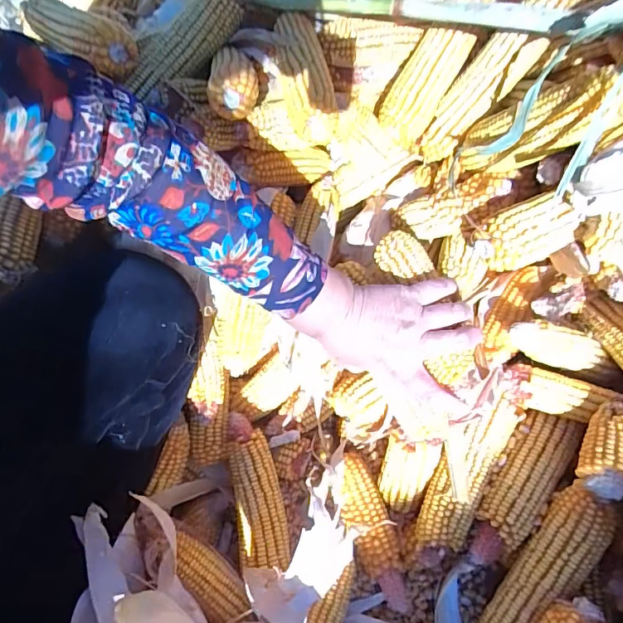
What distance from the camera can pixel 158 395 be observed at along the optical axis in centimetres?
41.5

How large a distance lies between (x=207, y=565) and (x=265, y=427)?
15.4cm

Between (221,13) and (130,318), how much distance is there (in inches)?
13.81

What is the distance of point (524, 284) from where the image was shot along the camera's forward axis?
50.0cm

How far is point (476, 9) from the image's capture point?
0.41m

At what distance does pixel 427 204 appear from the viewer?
20.17 inches

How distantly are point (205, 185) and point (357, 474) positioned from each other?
0.36 m

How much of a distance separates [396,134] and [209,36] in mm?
231

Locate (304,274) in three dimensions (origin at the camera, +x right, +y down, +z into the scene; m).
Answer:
(-0.005, -0.029, 0.369)

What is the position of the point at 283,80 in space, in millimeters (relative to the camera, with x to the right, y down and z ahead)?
(-29, -239, 488)

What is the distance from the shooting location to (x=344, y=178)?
580 millimetres

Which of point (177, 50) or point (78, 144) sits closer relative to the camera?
point (78, 144)

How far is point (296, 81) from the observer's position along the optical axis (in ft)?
1.53

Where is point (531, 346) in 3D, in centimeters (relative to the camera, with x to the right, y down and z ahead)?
(21.3, 3.4, 45.4)

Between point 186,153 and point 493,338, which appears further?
point 493,338

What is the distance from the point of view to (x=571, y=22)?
0.39 meters

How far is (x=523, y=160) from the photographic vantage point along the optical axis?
0.44 metres

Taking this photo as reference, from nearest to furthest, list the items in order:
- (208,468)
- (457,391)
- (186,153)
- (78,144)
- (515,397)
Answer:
(78,144) → (186,153) → (457,391) → (515,397) → (208,468)

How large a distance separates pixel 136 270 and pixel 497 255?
327mm

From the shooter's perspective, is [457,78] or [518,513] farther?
[457,78]

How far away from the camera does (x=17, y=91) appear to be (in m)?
0.22

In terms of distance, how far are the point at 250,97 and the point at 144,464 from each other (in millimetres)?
363

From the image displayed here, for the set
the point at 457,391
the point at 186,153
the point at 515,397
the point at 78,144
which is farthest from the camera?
the point at 515,397
